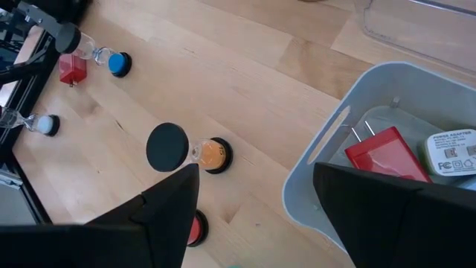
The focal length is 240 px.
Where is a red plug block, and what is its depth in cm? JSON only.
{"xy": [73, 74], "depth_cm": 46.4}
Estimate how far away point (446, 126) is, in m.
0.202
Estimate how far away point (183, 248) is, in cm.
8.2
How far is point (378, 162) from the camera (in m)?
0.203
